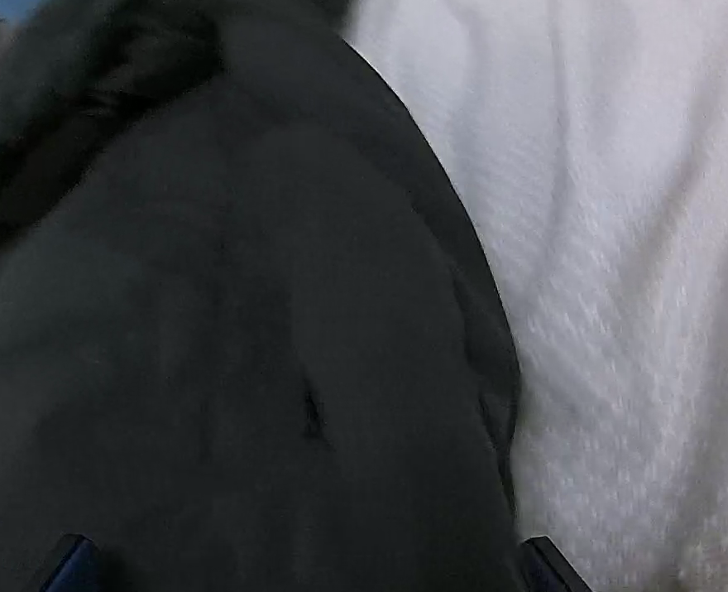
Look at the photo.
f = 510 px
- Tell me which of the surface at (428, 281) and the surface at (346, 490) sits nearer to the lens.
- the surface at (346, 490)
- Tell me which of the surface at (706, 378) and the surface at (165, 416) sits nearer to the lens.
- the surface at (706, 378)
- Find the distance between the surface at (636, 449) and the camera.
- 10.5 centimetres
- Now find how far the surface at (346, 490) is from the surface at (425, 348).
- 3.6 centimetres
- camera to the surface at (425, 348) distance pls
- 11.5 centimetres
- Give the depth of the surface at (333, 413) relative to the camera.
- 11.1 centimetres
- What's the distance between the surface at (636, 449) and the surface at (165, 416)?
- 12.3 centimetres
